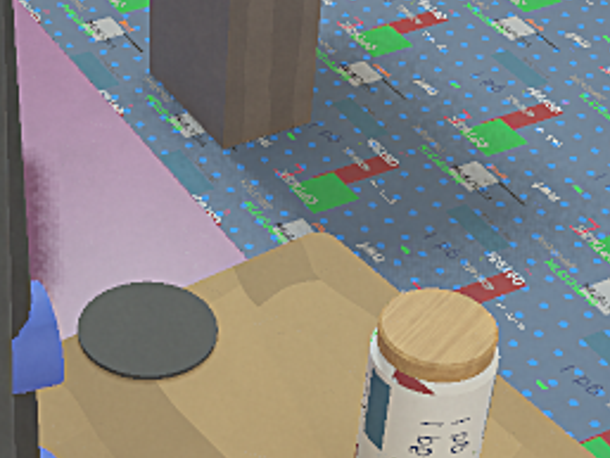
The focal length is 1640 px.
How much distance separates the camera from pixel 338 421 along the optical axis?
3.599 feet

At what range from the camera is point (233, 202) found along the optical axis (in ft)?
8.233

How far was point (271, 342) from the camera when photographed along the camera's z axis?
1153mm

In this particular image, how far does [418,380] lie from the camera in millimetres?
939

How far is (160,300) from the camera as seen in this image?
46.20 inches

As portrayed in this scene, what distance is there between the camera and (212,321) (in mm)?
1160

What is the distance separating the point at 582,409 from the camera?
221.1cm

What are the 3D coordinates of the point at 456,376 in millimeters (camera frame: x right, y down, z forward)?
(85, 83, 934)

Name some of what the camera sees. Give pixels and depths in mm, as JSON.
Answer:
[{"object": "jar", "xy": [423, 411], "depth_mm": 946}, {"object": "coaster", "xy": [148, 331], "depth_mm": 1147}]

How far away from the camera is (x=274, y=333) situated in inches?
45.70
